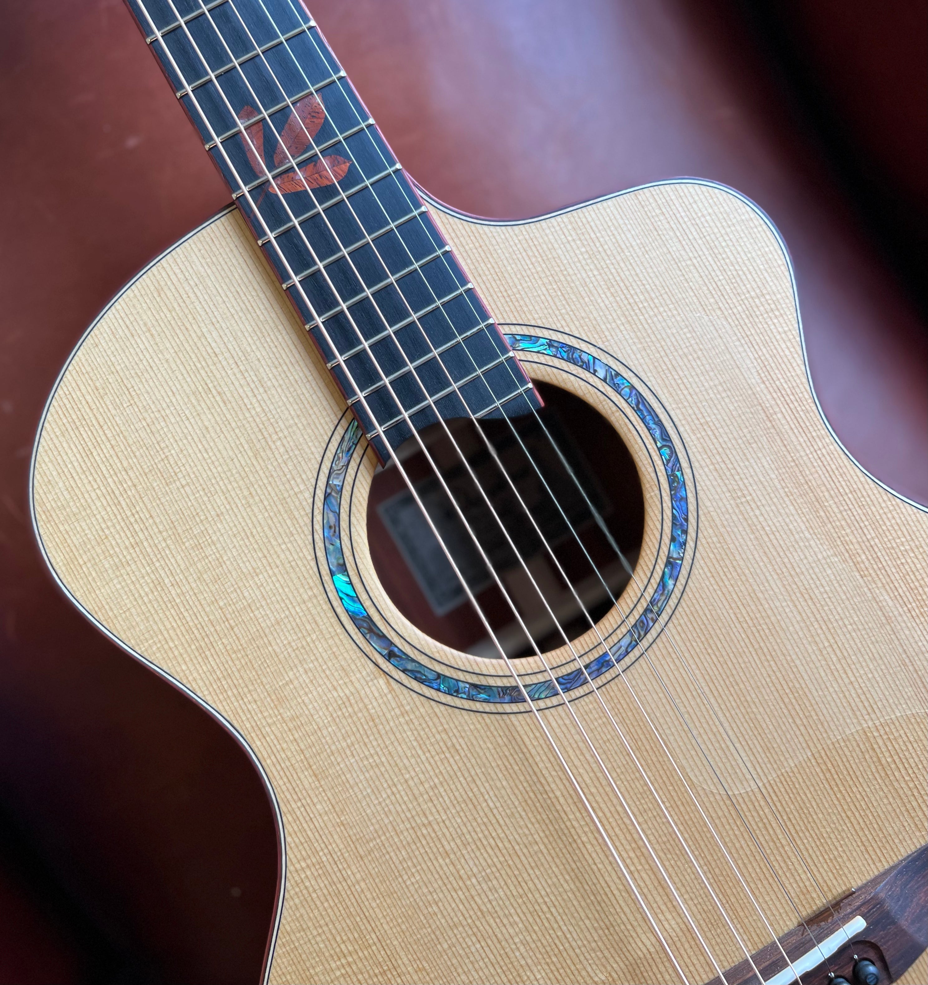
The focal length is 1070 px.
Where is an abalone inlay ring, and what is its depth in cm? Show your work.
Location: (602, 657)
Edges: (368, 642), (682, 462)
Apparent span = sqrt((682 - 368)^2 + (642 - 462)^2) = 362 px
Actual span: about 12.8 cm
Distance from the camera = focal length * actual span / apparent span = 1070 * 12.8 / 362 = 37.8 cm
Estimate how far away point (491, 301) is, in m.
0.39
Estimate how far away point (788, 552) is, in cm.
38.5
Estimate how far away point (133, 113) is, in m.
0.48
